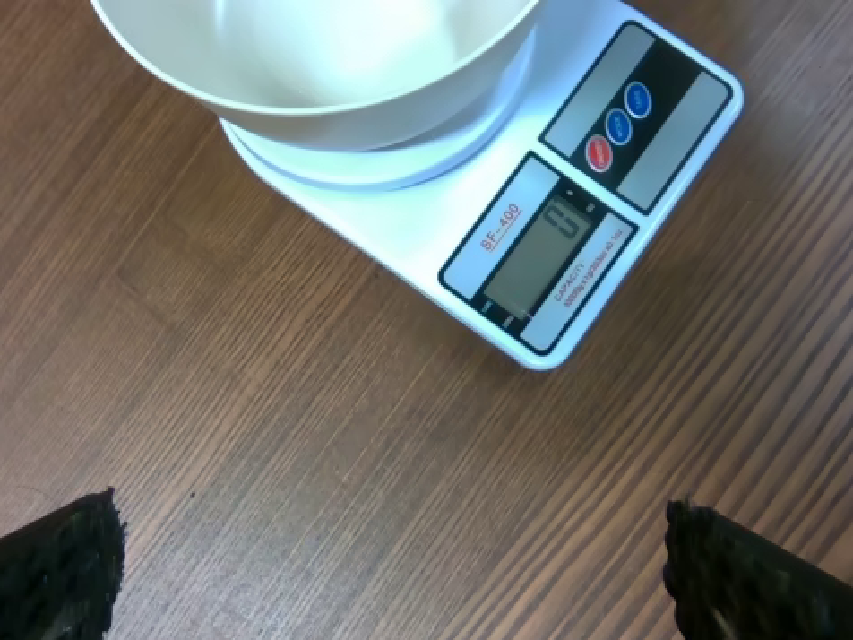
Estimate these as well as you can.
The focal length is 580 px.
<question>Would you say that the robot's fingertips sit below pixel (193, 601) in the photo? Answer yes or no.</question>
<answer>no</answer>
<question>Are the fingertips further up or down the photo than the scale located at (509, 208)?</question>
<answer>down</answer>
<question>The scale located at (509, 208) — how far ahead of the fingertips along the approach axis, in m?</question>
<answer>0.166</answer>
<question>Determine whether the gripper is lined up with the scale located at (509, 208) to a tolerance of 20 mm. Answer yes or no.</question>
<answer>no</answer>
